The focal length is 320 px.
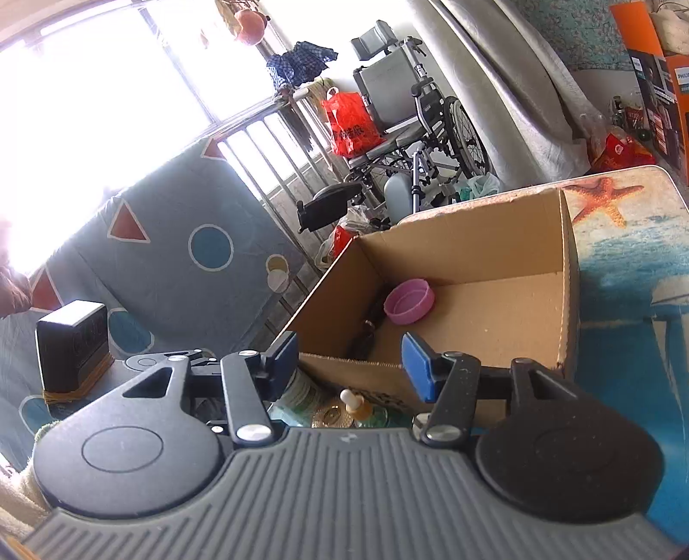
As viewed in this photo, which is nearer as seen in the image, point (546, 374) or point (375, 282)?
point (546, 374)

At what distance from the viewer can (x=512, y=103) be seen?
3.349 ft

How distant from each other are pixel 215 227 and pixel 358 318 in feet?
3.844

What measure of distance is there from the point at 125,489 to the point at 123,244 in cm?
141.4

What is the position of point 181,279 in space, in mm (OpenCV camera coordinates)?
(-733, 72, 1276)

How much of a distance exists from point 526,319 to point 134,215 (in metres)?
1.429

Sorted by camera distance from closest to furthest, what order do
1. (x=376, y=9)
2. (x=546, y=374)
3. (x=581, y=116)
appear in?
(x=546, y=374)
(x=581, y=116)
(x=376, y=9)

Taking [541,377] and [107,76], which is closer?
[541,377]

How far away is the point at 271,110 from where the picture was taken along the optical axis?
1.753m

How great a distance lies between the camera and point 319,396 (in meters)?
0.361

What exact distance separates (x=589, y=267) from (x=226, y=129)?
66.90 inches

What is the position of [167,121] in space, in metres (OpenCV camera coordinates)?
(-1.025, -0.799, 1.486)

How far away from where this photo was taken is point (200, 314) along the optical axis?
1315 millimetres

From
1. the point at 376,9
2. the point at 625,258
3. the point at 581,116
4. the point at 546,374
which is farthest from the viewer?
the point at 376,9

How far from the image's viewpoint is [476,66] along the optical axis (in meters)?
1.031

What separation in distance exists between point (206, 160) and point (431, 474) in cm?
164.8

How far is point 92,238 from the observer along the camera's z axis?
3.338ft

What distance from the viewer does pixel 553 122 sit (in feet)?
3.429

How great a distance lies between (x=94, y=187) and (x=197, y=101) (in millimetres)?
818

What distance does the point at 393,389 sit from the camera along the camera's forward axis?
28.3 centimetres

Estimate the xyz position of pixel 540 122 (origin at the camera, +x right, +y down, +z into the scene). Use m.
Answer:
(0.776, -0.572, 1.049)

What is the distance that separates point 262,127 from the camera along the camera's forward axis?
1.741 metres
